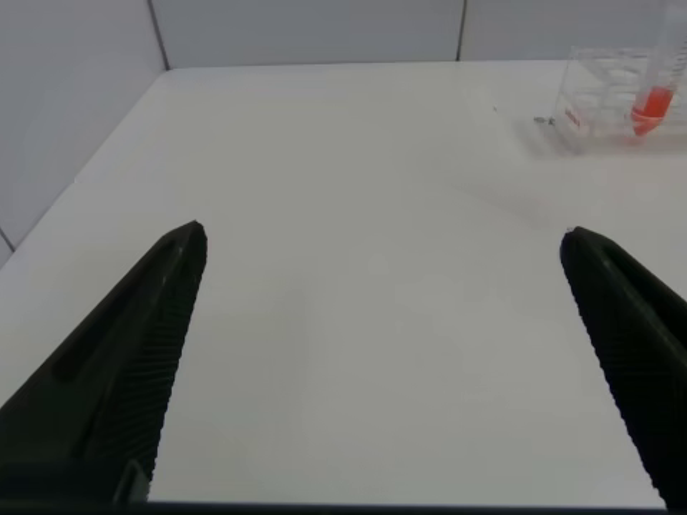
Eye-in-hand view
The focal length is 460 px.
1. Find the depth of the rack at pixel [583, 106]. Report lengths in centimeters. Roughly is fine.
46 cm
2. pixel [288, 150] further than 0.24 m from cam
yes
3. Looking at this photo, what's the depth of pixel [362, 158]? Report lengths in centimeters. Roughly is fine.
43 cm
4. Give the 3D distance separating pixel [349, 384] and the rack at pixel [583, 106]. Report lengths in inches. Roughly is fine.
15 in
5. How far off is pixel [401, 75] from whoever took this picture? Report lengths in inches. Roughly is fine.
22 in
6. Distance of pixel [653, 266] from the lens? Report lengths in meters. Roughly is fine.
0.32 m
